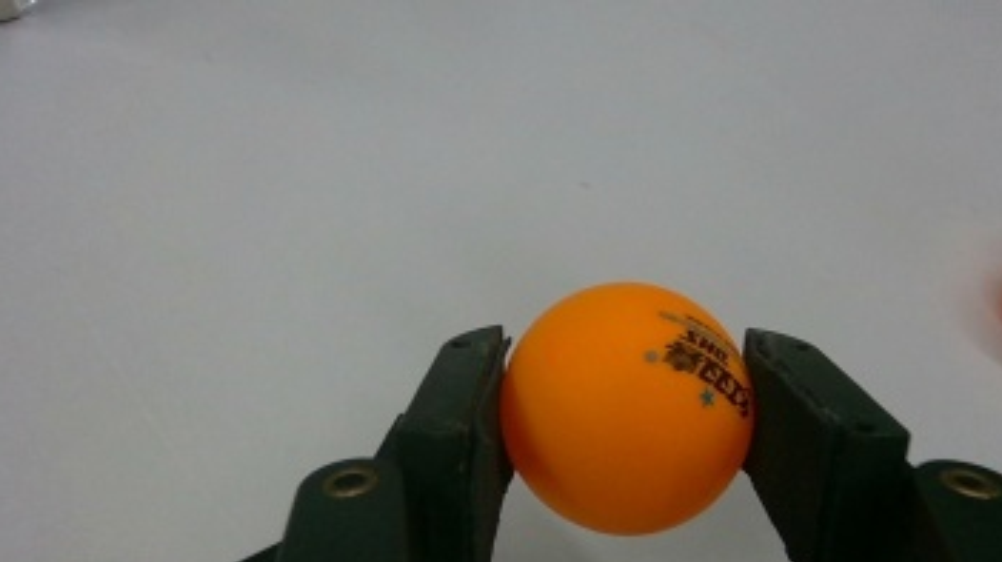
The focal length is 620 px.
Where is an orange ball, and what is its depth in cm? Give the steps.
Location: (626, 409)
Opposite edges: (626, 283), (626, 534)
Span in pixels = 534 - 283 = 251 px
Actual span: about 3.6 cm
Distance = focal length * actual span / span in pixels = 620 * 3.6 / 251 = 8.9 cm
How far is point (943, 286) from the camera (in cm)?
20.1
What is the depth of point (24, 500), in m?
0.146
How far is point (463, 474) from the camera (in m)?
0.071
